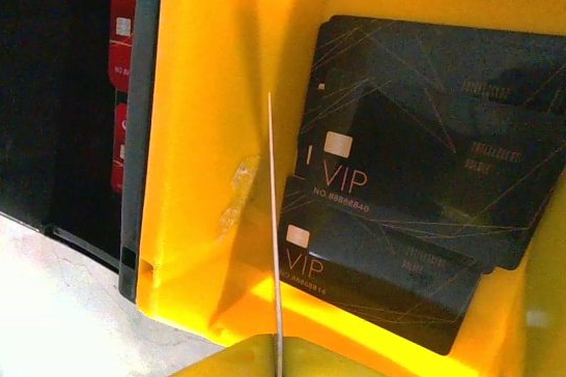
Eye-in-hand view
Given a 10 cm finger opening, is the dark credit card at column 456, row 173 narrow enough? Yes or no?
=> yes
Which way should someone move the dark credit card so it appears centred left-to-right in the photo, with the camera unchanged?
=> left
